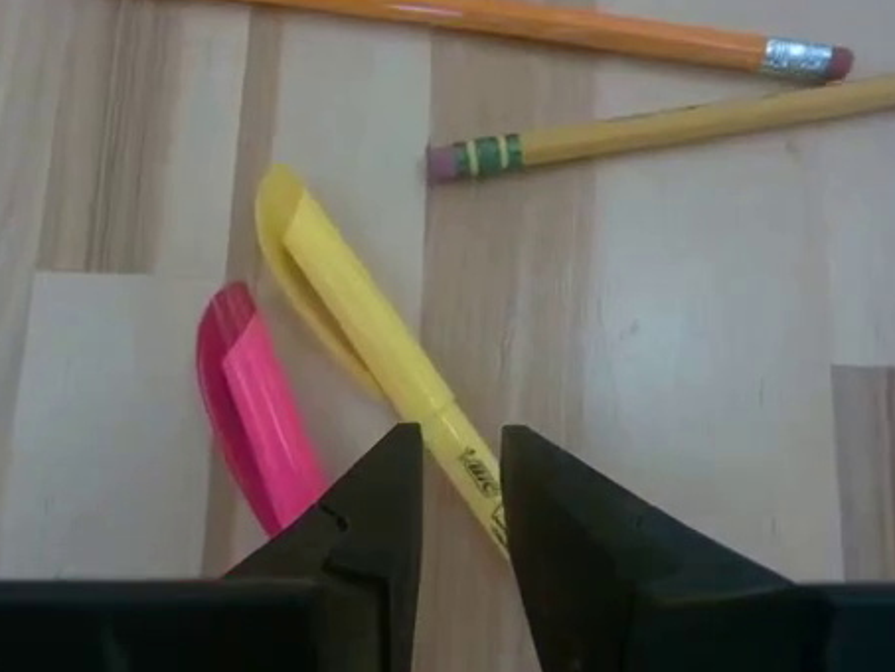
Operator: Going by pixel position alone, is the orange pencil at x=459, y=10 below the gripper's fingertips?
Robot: No.
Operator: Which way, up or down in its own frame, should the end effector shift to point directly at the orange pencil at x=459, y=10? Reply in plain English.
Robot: To aim directly at the orange pencil at x=459, y=10, the end effector must shift, in its own frame, up.
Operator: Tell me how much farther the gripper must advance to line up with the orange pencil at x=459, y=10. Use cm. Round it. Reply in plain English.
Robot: Along the gripper's pointing direction, the orange pencil at x=459, y=10 lies ahead of the fingertips by 7 cm.
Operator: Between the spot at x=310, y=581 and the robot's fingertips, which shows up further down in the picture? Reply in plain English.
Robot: In the picture, the spot at x=310, y=581 appears further down.
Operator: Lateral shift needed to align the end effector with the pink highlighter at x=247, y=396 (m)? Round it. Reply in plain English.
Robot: For the fingers to line up with the pink highlighter at x=247, y=396, the hand should shift 0.04 m left.
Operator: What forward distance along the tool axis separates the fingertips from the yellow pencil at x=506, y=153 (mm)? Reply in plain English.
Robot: For the fingertips to be even with the yellow pencil at x=506, y=153, the arm must advance 51 mm.
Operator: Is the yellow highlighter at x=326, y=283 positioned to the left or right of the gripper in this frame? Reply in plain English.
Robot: To line up with the yellow highlighter at x=326, y=283, the gripper must shift left.
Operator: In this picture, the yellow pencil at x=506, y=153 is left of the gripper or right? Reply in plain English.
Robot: In this image, the yellow pencil at x=506, y=153 sits on the gripper's right.
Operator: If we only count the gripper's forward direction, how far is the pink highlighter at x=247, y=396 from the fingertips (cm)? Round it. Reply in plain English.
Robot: Along the tool axis, the pink highlighter at x=247, y=396 sits beyond the tool tip by 2 cm.
